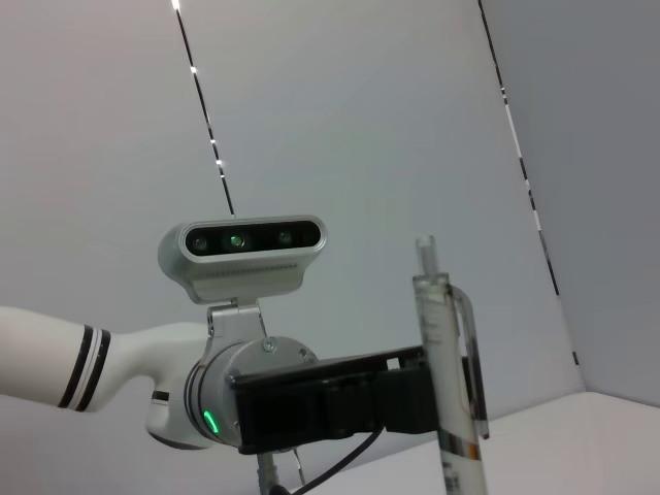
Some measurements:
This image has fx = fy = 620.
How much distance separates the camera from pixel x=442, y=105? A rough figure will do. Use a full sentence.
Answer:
From the viewpoint of this photo, pixel x=442, y=105 is 34 inches away.
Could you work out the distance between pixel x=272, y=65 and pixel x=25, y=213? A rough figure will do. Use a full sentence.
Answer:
The distance separating pixel x=272, y=65 and pixel x=25, y=213 is roughly 14 inches.
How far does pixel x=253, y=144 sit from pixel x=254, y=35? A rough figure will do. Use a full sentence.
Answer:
Between pixel x=254, y=35 and pixel x=253, y=144, the distance is 6 inches.
